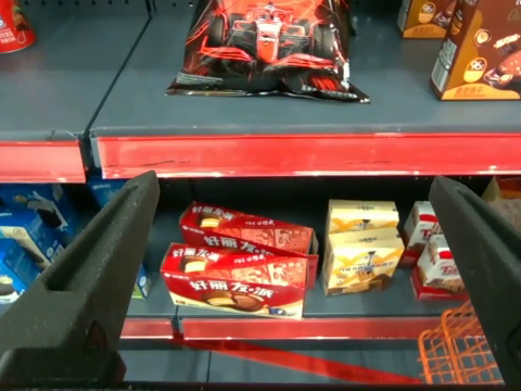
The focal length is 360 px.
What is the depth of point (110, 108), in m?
0.368
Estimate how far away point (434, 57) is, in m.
0.460
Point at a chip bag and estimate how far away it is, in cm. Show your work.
Pixel: (267, 47)
Edge pixels: (186, 43), (347, 51)
Span in pixels = sqrt((347 - 186)**2 + (51 - 43)**2) = 161 px
Real span ~ 16.7 cm
Depth = focal length * real span / span in pixels = 360 * 16.7 / 161 = 37.3 cm
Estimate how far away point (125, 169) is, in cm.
35.4
